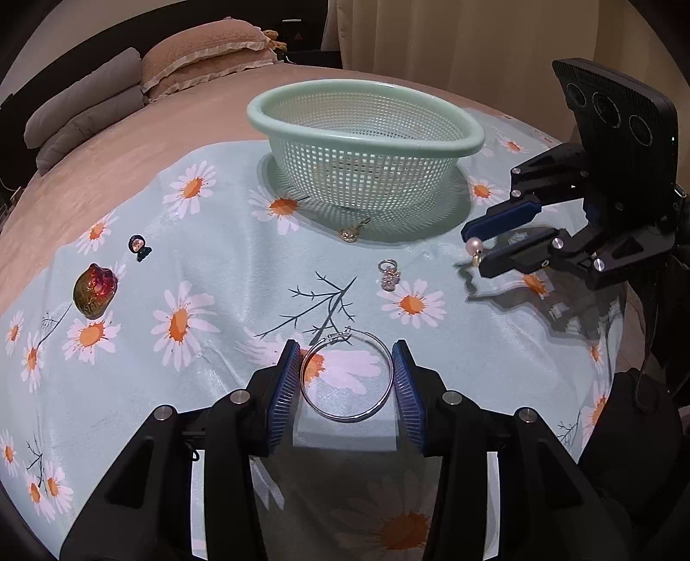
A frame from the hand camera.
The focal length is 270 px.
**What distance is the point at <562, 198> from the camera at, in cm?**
Close to 13.5cm.

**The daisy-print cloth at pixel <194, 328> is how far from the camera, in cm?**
Somewhere near 12.6cm.

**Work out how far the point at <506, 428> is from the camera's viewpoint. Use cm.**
Its depth is about 6.4cm.

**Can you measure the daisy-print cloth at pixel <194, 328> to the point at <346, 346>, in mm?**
Roughly 83mm in a straight line.

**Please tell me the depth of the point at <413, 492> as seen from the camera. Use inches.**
Depth: 3.5in.

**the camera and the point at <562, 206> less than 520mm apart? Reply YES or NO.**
YES

